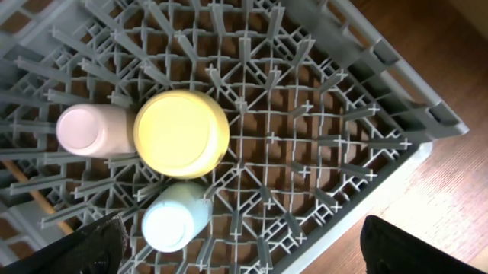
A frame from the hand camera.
Looking at this frame, how far are the fingertips from the thin wooden stick at [45, 204]?
(1) 7.8 in (2) 31.3 in (3) 15.6 in
=> 3
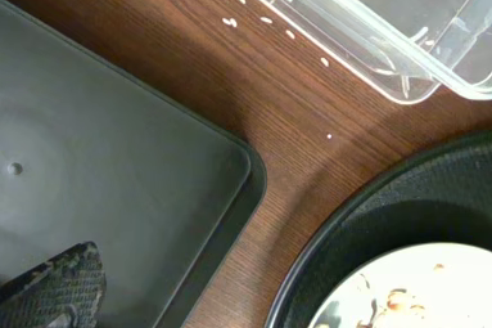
Looking at this frame, how far are the fingertips from the shallow black tray at [39, 140]?
(1) 12.8 in (2) 9.1 in
=> 2
